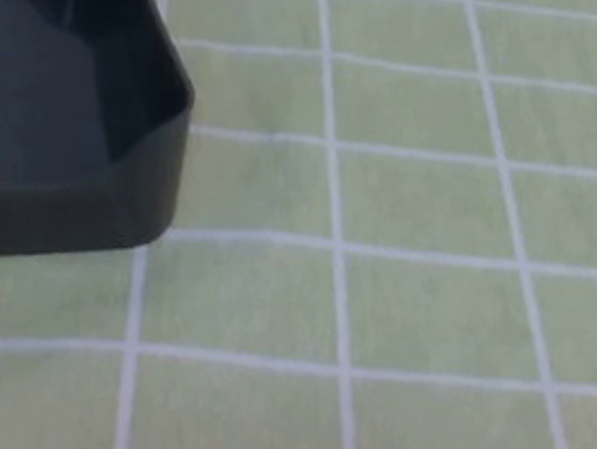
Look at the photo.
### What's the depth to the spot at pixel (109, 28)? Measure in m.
0.385

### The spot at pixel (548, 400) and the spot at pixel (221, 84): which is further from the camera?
spot at pixel (221, 84)

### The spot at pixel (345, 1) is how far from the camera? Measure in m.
0.426

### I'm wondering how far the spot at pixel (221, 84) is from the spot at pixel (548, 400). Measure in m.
0.131

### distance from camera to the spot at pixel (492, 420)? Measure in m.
0.317

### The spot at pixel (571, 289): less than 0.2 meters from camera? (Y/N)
N

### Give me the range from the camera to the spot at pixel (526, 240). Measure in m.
0.363

